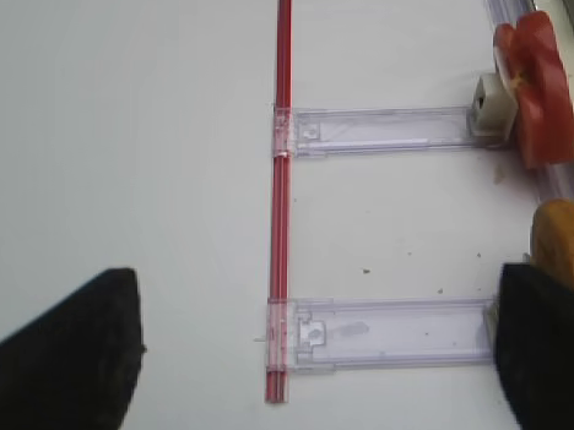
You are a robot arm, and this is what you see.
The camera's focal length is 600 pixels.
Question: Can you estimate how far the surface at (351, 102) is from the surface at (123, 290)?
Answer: approximately 32.6 cm

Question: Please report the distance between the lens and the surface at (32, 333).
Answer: approximately 9.3 cm

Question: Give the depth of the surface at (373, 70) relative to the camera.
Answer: approximately 43.1 cm

